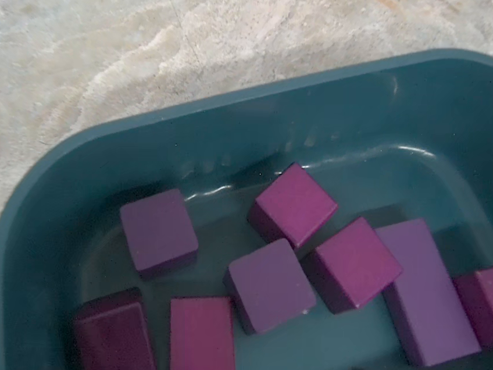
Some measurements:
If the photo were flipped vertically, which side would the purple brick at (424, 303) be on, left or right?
right
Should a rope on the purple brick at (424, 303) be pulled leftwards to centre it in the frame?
yes
